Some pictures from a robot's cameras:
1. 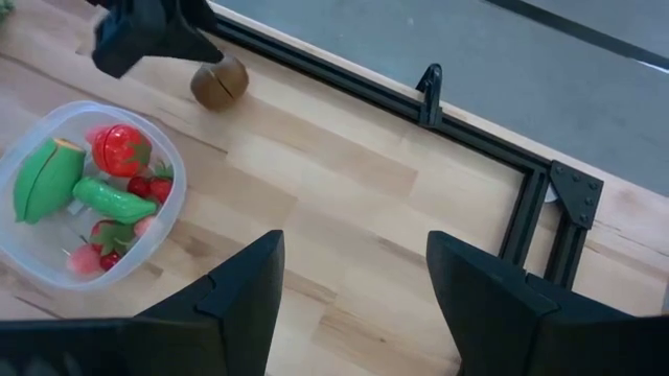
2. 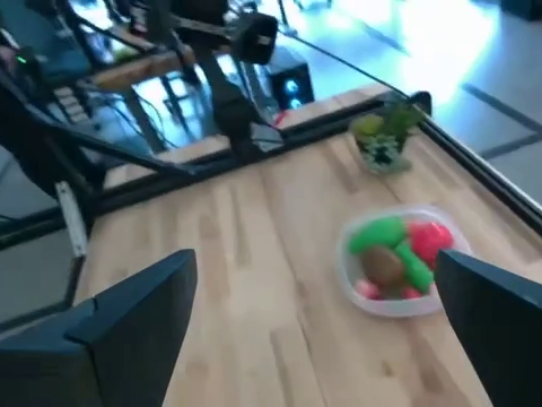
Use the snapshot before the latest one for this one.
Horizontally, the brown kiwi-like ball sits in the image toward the left.
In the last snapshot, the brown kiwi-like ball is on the right.
